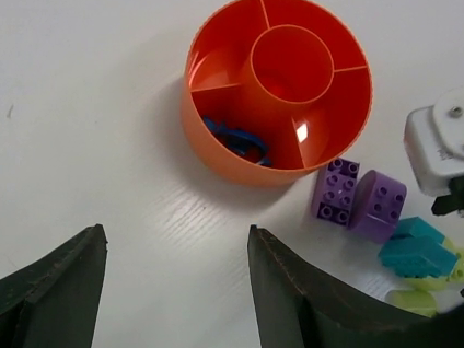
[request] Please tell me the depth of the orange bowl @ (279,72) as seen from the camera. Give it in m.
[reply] 0.375m
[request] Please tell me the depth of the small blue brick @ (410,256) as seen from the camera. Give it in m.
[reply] 0.361m
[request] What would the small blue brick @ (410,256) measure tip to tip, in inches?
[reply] 2.5in
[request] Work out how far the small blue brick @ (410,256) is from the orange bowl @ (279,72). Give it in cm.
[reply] 19.3cm
